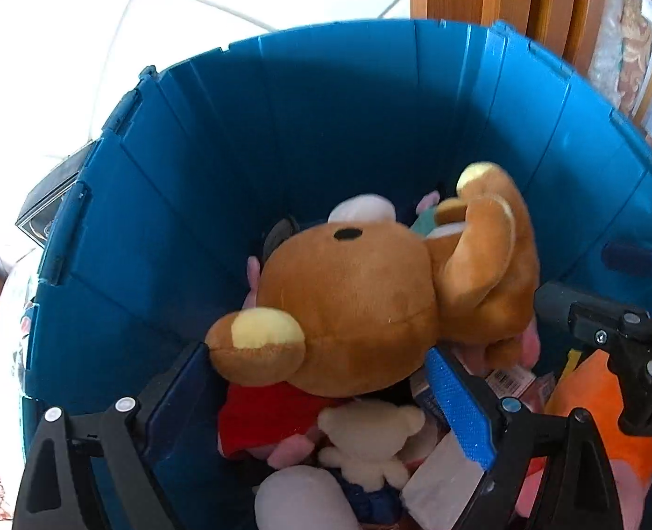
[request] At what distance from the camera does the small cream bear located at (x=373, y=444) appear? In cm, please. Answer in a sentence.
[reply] The small cream bear located at (x=373, y=444) has a depth from the camera of 14.3 cm.
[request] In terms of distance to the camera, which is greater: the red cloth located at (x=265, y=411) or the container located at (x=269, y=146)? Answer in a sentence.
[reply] Comparing the red cloth located at (x=265, y=411) with the container located at (x=269, y=146), the object at greater depth is the container.
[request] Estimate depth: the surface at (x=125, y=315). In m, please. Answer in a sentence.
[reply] Looking through the camera, the surface at (x=125, y=315) is about 0.132 m away.
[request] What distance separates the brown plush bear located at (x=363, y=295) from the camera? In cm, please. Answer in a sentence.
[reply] Seen from the camera, the brown plush bear located at (x=363, y=295) lies at a depth of 11.3 cm.
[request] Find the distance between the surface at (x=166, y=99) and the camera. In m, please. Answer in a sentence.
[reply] The camera sees the surface at (x=166, y=99) at a depth of 0.209 m.
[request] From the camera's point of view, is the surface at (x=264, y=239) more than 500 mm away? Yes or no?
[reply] no
